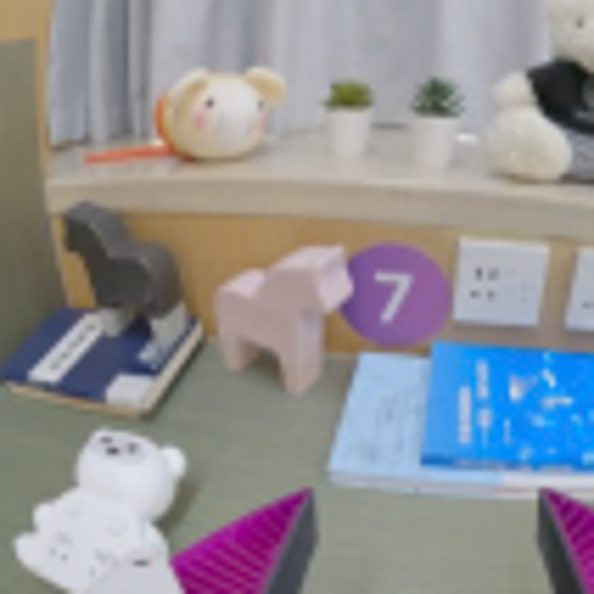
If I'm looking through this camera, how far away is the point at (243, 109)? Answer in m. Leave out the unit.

0.530

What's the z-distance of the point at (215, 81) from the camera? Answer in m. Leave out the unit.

0.529

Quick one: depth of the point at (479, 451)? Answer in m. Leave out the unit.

0.360

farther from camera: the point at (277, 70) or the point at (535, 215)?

point at (277, 70)

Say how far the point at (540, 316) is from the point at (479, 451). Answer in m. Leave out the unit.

0.174

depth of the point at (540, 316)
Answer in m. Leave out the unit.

0.453

